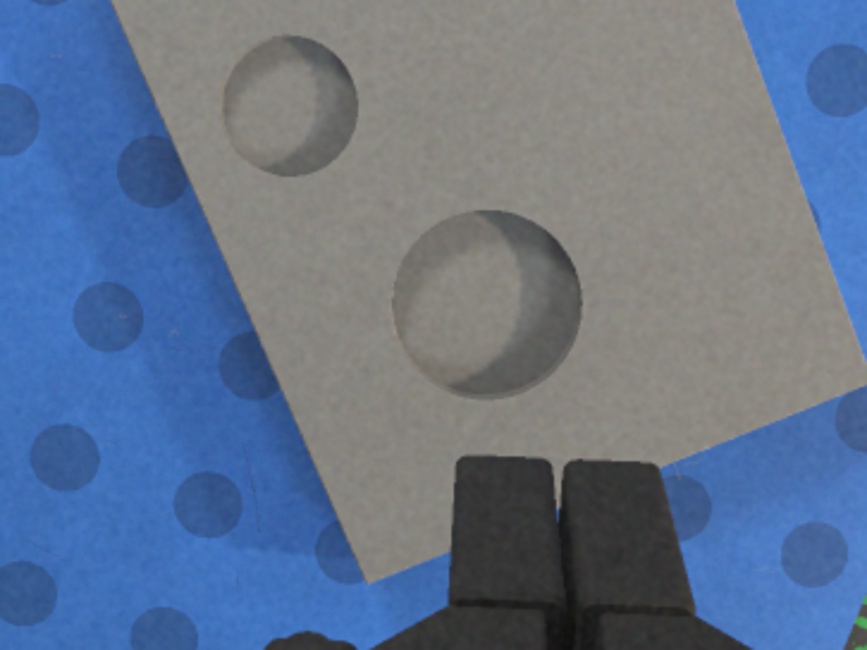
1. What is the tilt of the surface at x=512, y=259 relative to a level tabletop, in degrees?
0
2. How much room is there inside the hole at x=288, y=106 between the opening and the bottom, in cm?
0.4
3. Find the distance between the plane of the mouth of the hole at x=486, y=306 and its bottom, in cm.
0.6
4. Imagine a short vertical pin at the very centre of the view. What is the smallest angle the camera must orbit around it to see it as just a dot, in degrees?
8
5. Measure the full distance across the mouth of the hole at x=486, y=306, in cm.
4.1
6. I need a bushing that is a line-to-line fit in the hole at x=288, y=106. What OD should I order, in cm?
2.9
